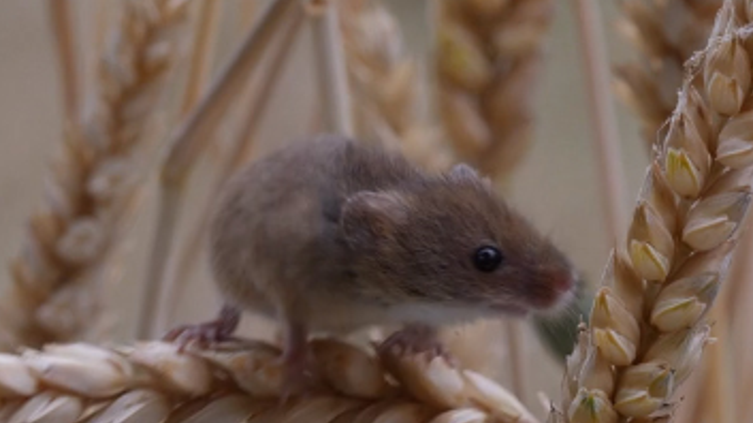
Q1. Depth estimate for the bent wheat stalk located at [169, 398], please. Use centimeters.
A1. 30.0 centimetres.

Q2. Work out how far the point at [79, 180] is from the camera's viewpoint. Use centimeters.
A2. 37.5 centimetres.

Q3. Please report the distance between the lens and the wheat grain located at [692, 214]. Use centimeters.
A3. 27.8 centimetres.

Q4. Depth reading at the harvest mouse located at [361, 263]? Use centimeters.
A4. 34.4 centimetres.

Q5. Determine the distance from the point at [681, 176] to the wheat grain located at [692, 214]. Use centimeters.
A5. 0.5 centimetres.

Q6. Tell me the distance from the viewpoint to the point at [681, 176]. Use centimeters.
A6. 27.6 centimetres.

